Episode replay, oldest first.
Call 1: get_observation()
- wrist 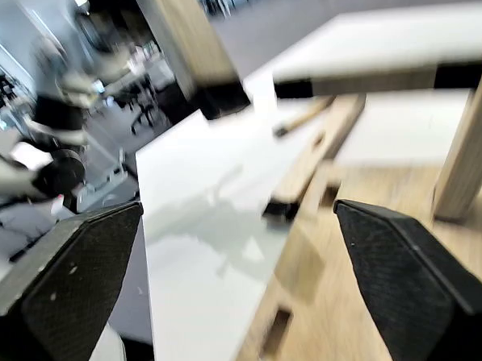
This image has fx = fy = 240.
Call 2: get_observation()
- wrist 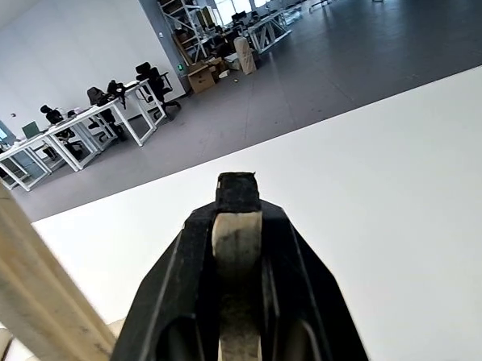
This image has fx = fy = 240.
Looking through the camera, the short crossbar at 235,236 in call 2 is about 64 millimeters away.
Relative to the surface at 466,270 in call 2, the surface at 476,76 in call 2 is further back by 176 millimeters.
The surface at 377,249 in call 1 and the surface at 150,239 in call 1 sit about 382 millimeters from each other.
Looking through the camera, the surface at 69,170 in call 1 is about 345 millimeters away.
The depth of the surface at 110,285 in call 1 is 74 millimeters.
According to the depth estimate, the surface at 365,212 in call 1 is 78 millimeters from the camera.
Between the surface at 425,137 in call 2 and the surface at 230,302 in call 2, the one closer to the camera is the surface at 230,302 in call 2.
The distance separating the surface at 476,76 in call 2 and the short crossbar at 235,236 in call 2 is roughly 450 millimeters.
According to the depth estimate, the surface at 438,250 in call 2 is 179 millimeters from the camera.
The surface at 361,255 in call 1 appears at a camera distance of 81 millimeters.
